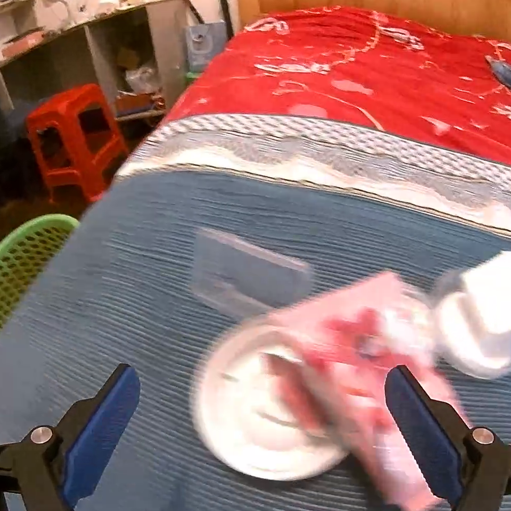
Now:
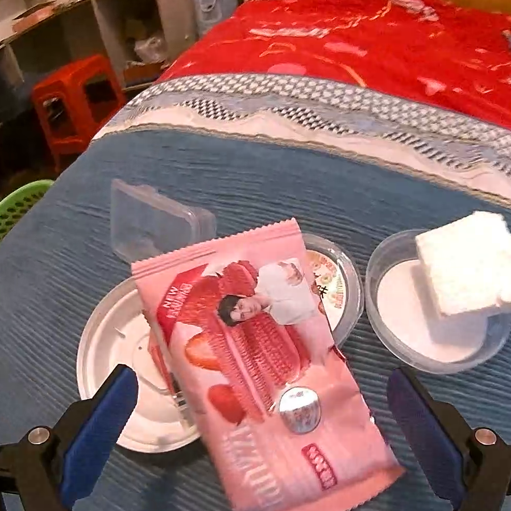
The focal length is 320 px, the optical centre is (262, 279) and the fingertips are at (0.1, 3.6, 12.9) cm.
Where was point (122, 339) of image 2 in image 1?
[235, 382]
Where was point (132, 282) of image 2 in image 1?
[257, 328]
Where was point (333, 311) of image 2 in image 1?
[427, 341]
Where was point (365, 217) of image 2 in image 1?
[417, 259]
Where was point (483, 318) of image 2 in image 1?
out of view
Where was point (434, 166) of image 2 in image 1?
[455, 207]
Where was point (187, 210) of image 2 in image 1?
[288, 260]
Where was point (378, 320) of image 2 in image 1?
[444, 342]
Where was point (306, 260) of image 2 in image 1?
[404, 304]
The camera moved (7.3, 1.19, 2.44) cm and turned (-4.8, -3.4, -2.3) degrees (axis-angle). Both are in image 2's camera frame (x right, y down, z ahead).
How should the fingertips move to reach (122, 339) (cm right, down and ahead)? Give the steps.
Match in image 1: (235, 382)
Lens distortion: too large to triangulate
Estimated depth ~ 16.3 cm
Right of the camera ~ -7.8 cm
Down from the camera ~ 3.3 cm
Offset = (right, down, depth) - fingertips = (-7.8, 3.3, 16.3) - (0.1, 3.6, 12.9) = (-7.9, -0.3, 3.4) cm
Between the fingers? no
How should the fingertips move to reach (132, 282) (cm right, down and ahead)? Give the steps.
Match in image 1: (257, 328)
Lens distortion: small
Corrected for the turn = (257, 328) rotated by (4.8, 3.4, 2.3) degrees = (275, 301)
Shift in x = 275 - 132 = 143 px
Pixels from centre = 275 - 262 = 13 px
Depth = (focal length * move right - pixels from centre * move ahead) / shift = (320 * 7.3 - 13 * 2.44) / 143 = (2336 - 31.72) / 143 = 2304.28 / 143 = 16.1 cm
Right of the camera ~ -6.9 cm
Down from the camera ~ 0.2 cm
Offset = (right, down, depth) - fingertips = (-6.9, 0.2, 16.1) - (0.1, 3.6, 12.9) = (-7.0, -3.4, 3.2) cm
Between the fingers? no
